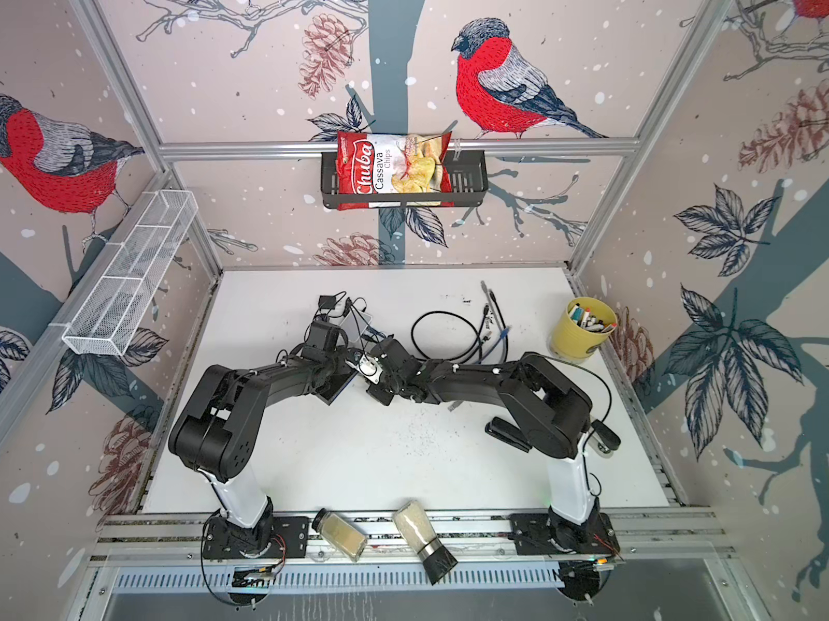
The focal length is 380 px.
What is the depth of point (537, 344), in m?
1.085
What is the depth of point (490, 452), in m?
0.860
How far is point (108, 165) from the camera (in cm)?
81.7
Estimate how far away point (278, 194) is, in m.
1.099
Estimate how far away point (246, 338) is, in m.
1.067
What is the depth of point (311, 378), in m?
0.708
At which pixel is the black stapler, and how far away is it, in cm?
(503, 430), 85.6 cm
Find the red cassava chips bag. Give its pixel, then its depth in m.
(375, 171), 0.913 m
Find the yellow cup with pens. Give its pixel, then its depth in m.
(585, 323), 0.940 m
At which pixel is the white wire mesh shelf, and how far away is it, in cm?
(124, 289), 77.1 cm
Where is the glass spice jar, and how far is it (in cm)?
(348, 539), 70.8 cm
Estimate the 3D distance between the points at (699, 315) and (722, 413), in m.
0.197
